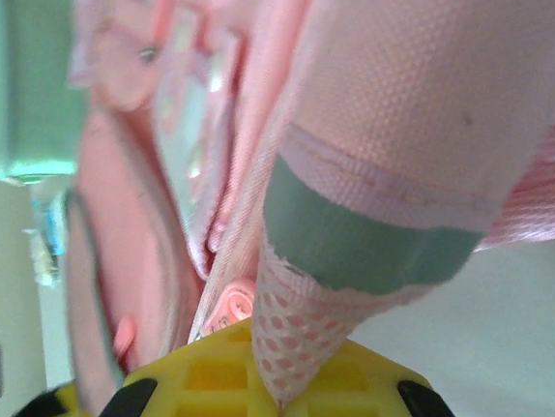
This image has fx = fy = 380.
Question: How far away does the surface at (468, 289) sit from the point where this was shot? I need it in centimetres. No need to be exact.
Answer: 17 cm

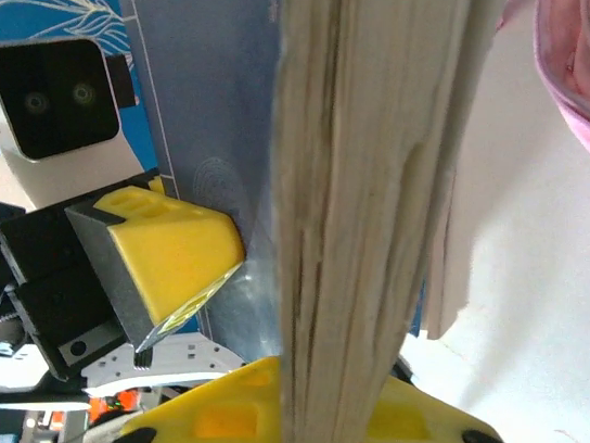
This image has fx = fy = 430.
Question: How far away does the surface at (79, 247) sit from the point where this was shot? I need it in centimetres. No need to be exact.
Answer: 17 cm

